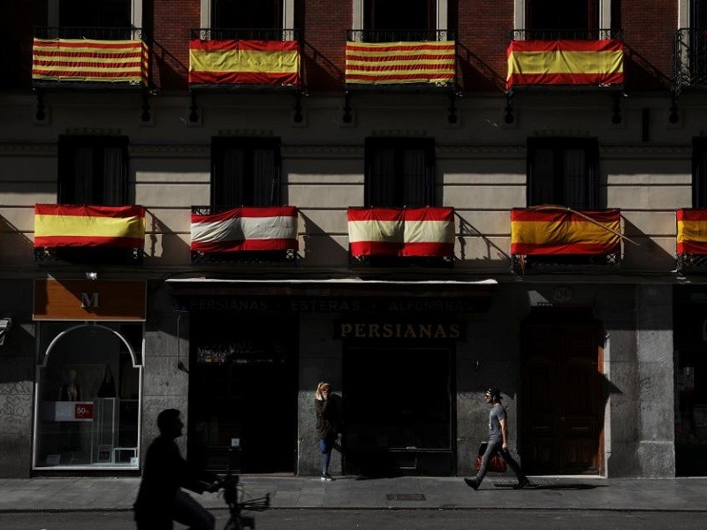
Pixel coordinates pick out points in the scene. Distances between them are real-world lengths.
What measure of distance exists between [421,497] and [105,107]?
9.97m

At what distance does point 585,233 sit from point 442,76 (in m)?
4.18

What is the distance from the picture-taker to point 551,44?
62.3 ft

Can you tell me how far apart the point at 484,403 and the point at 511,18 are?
788cm

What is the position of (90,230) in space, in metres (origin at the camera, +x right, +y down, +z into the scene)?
(-5.15, -0.68, 18.74)

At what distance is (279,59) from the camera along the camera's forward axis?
18981mm

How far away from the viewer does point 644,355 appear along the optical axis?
1934cm

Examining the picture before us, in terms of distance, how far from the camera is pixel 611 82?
1884 centimetres

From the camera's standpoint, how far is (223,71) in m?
18.9

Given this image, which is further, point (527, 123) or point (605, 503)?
point (527, 123)

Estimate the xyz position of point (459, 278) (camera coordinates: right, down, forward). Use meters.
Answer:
(2.13, 0.27, 19.28)

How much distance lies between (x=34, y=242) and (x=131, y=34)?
467 cm

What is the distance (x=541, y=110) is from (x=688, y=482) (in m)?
7.87

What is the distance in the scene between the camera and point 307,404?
19.3 metres

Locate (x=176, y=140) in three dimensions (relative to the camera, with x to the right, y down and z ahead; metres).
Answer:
(-3.61, -2.55, 19.51)

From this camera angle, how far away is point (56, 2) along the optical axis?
19.7m

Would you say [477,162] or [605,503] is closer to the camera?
[605,503]

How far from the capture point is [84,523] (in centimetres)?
1494

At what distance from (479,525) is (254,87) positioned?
9432 mm

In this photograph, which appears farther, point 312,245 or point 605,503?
point 312,245

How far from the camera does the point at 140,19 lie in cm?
1959
